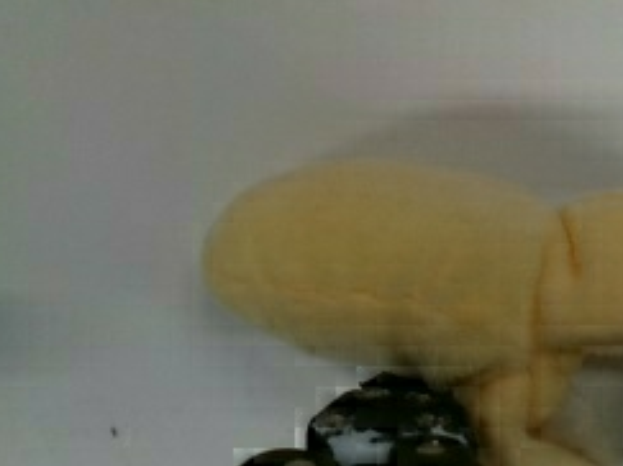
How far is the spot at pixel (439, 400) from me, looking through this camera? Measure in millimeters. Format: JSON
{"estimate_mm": 135}
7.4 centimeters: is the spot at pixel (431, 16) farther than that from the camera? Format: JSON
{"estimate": true}
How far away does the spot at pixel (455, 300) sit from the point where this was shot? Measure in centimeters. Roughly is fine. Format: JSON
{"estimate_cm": 14}
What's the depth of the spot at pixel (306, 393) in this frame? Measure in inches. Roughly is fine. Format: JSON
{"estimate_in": 7}
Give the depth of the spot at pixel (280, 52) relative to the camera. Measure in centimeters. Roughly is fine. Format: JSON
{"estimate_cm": 19}
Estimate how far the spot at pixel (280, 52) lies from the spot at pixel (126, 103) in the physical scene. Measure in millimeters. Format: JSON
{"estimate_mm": 38}
